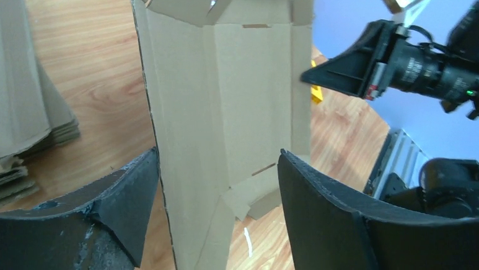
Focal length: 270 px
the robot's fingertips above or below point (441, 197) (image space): above
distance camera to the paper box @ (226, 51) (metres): 0.303
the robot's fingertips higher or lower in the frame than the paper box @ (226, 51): lower
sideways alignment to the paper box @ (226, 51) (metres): right 0.007
